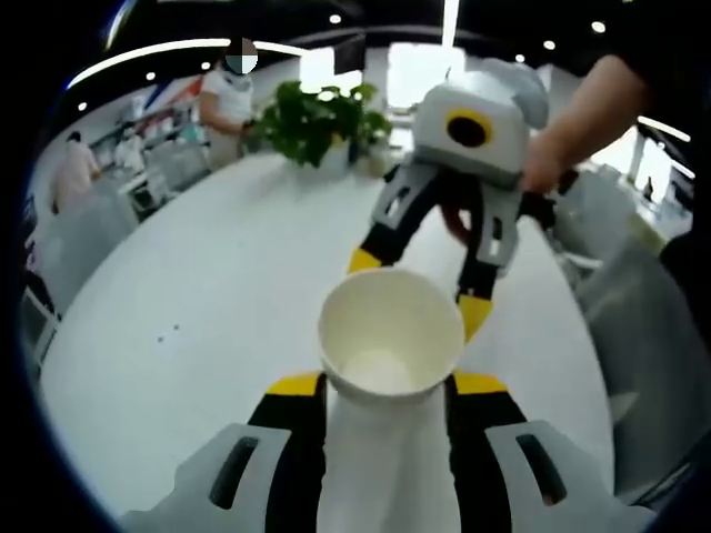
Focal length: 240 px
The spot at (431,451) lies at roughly 15.9 cm from the camera.
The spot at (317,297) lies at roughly 29.3 cm from the camera.
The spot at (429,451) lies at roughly 15.9 cm from the camera.
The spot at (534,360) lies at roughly 22.3 cm from the camera.
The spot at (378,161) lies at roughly 61.6 cm from the camera.
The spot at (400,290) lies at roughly 14.5 cm from the camera.
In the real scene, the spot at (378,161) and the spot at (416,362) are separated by 60.1 cm, point to point.
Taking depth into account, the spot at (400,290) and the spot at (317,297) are 17.5 cm apart.
